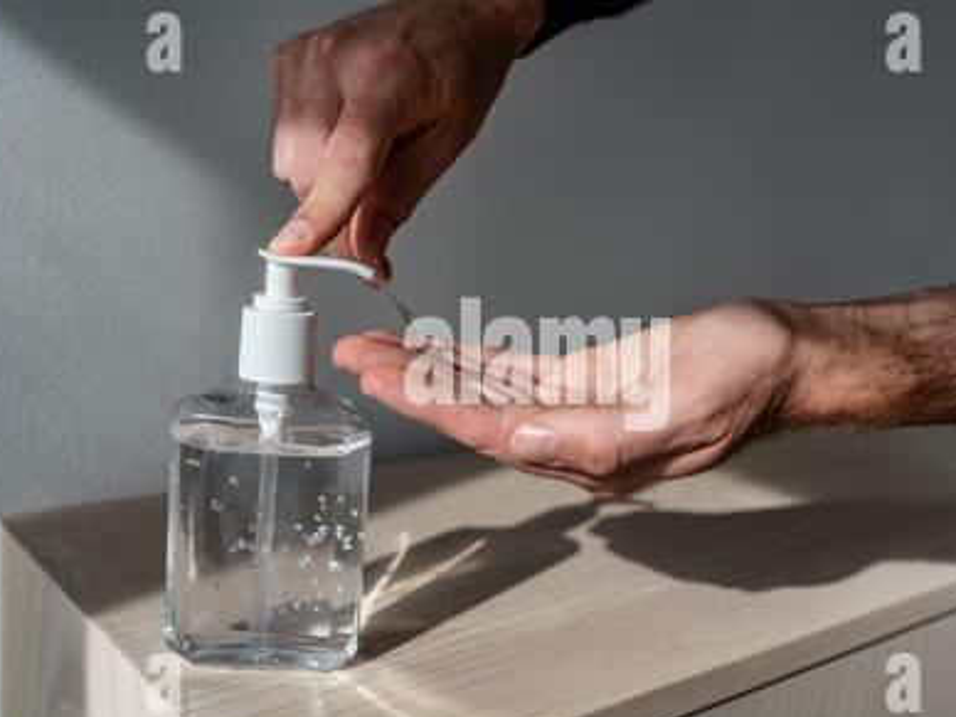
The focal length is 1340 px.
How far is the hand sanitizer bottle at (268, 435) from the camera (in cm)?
59.1
